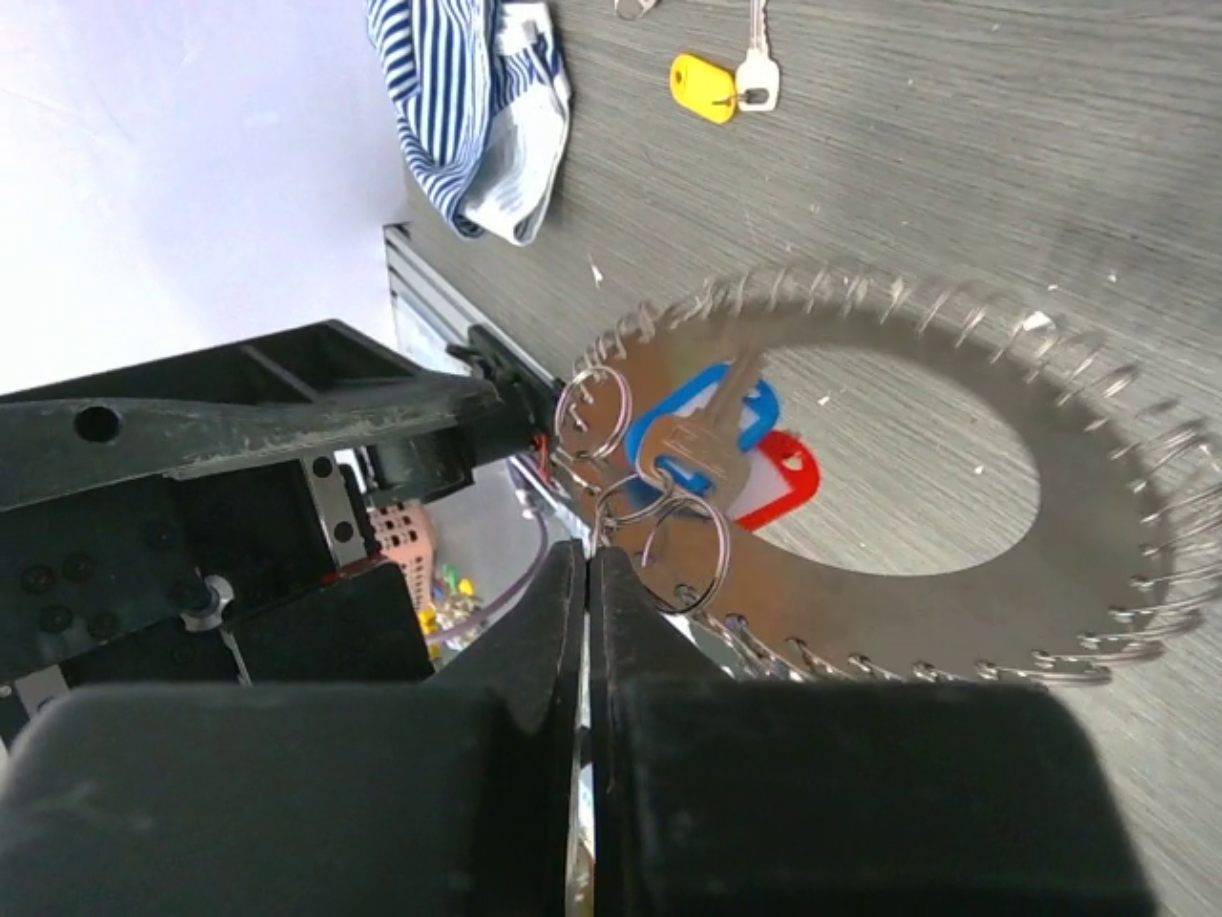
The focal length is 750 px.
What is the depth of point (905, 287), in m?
0.295
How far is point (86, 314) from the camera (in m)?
0.661
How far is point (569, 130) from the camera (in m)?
0.453
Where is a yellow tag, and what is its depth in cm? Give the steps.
Position in the image: (701, 86)
Endpoints: (693, 110), (715, 65)
Size in pixels = √((715 - 693)² + (110 - 65)²) = 50 px
True size ≈ 2.2 cm
Depth = focal length × true size / size in pixels = 750 × 2.2 / 50 = 33.0 cm
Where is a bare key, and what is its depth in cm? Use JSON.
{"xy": [757, 81], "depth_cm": 32.2}
